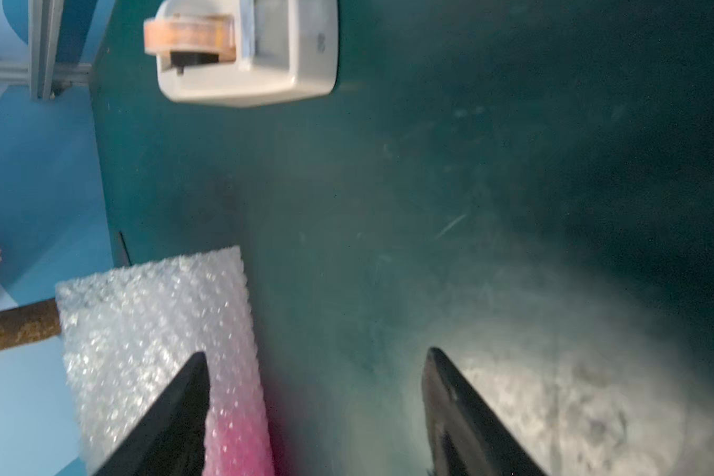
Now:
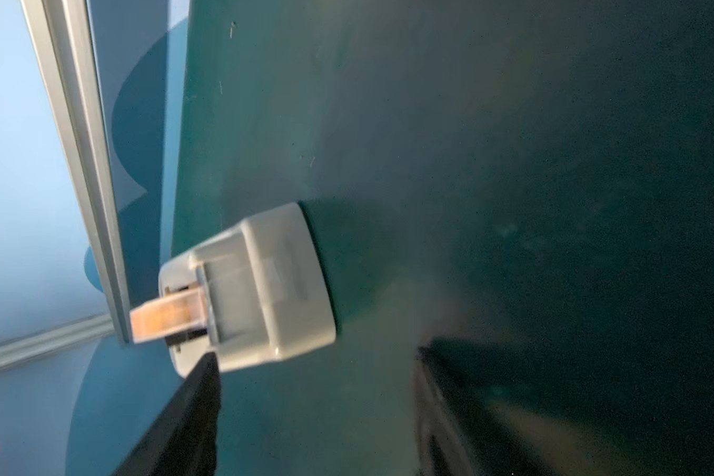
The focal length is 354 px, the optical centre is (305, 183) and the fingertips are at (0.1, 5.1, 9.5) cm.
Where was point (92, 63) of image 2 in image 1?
out of view
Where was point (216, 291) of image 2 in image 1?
[259, 14]
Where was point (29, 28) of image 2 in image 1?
out of view
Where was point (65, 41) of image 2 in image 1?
out of view
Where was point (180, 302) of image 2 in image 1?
[195, 27]
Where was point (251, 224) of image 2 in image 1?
out of view
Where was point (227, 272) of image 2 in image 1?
[271, 1]
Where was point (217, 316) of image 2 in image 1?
[257, 33]
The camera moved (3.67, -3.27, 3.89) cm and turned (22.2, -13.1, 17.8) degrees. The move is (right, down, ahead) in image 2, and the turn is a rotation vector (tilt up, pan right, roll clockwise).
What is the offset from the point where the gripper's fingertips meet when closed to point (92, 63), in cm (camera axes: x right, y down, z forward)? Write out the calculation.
Match in image 1: out of view, so can't triangulate
Depth by eye: about 23.1 cm
Right of the camera: about -13.9 cm
Down from the camera: about -7.3 cm
From the fingertips = (right, down, depth) - fingertips = (-13.9, -7.3, 23.1) - (0.1, 5.1, 9.5) = (-14.0, -12.4, 13.6) cm
Would closing now pinch that exact spot? no
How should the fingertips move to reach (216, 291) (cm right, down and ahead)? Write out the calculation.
Match in image 1: (259, 14)
Lens distortion: small, but non-square pixels can throw off triangulation
Depth by eye: about 12.5 cm
Right of the camera: about -3.1 cm
Down from the camera: about 3.6 cm
From the fingertips = (right, down, depth) - fingertips = (-3.1, 3.6, 12.5) - (0.1, 5.1, 9.5) = (-3.2, -1.5, 3.0) cm
Would closing now pinch that exact spot? no
